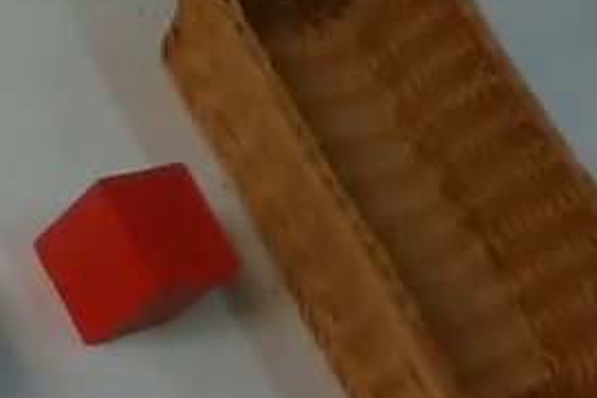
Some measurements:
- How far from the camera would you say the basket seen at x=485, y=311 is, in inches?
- 27 in
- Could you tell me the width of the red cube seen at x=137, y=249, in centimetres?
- 7 cm
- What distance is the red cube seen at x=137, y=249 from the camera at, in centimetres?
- 50 cm
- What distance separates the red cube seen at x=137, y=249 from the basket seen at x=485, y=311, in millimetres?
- 253 mm
